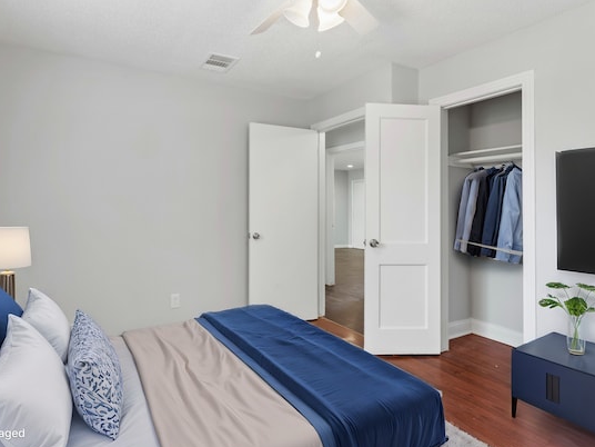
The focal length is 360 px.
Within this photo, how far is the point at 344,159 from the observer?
8.36 metres

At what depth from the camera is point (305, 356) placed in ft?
5.72

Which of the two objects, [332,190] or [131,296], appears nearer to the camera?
[131,296]

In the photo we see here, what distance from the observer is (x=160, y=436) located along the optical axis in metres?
1.15

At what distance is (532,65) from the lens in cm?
262

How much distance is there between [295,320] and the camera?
226cm

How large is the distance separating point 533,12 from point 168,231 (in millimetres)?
3266

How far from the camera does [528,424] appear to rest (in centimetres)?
222

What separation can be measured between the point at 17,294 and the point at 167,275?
1.16m

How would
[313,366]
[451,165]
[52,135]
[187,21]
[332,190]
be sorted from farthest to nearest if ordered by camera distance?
1. [332,190]
2. [451,165]
3. [52,135]
4. [187,21]
5. [313,366]

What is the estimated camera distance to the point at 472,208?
3.50 metres

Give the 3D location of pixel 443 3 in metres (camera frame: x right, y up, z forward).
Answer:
(0.90, 1.37, 2.30)

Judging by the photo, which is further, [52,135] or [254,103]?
[254,103]

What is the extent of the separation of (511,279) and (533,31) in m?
2.13

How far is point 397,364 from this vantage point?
9.94 feet

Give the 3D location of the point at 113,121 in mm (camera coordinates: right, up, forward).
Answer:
(-1622, 895, 3119)

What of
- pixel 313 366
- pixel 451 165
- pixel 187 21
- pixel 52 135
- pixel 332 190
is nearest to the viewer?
pixel 313 366

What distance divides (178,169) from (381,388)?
8.93 feet

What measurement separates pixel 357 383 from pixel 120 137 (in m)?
2.83

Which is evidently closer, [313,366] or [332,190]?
[313,366]

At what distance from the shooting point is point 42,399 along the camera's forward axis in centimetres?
103

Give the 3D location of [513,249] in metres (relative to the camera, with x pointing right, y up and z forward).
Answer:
(1.87, -0.23, 3.28)

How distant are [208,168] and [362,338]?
226 centimetres
